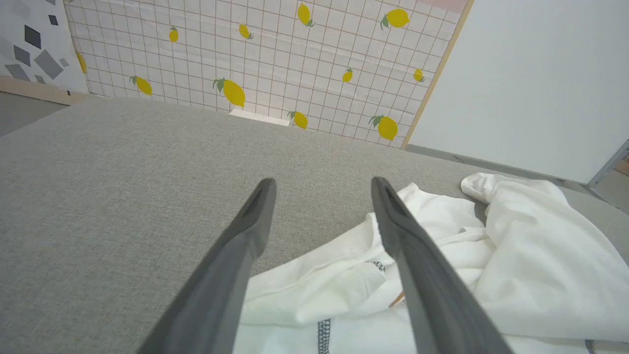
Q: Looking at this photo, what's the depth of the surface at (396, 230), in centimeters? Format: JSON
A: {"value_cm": 7.9}
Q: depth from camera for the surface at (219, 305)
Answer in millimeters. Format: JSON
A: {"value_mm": 60}
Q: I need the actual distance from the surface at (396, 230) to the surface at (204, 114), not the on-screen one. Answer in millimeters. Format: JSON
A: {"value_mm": 388}
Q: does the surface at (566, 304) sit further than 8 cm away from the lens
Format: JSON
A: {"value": true}
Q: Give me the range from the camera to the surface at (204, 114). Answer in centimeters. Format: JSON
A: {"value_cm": 39.0}
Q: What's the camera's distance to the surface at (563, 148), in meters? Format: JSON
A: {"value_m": 1.135}
